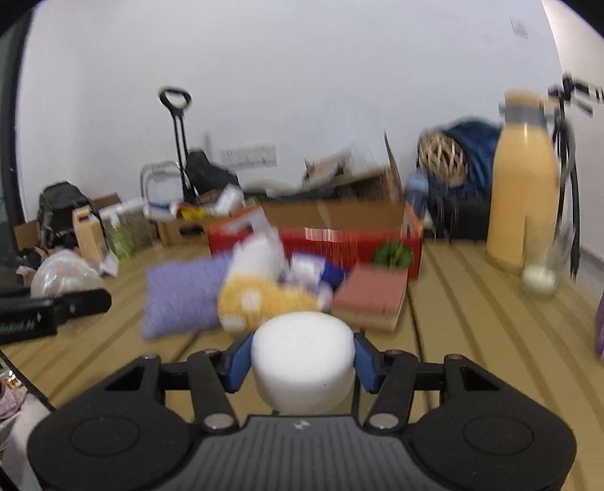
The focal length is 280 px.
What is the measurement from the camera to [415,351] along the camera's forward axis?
0.805 ft

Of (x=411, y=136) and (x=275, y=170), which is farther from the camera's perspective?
(x=275, y=170)

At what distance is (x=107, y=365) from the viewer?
9.47 inches

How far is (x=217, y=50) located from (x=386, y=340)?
1347mm

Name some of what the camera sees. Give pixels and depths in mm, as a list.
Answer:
- yellow thermos jug [524,181]: 326 mm
- pink sponge block [372,302]: 277 mm
- lavender pillow [181,298]: 289 mm
- candle [540,275]: 295 mm
- white foam puck [304,358]: 110 mm
- open red cardboard box [339,241]: 378 mm

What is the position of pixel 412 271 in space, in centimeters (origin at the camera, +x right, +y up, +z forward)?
(15.3, 0.2, 37.5)

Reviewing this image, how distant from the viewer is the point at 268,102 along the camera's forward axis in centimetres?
100.7

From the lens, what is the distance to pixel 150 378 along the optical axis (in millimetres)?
72

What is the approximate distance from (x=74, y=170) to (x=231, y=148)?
4.056 feet

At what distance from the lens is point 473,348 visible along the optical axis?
0.775ft

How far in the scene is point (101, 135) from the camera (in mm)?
1193

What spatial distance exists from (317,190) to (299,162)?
1.717 ft

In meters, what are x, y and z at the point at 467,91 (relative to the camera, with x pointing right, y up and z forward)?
(0.653, 0.721, 0.803)

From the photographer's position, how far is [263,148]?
1.099m

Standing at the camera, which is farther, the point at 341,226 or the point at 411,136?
the point at 411,136

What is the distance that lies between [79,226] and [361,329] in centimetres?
69.6

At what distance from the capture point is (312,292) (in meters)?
0.301

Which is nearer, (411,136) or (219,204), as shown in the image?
(219,204)
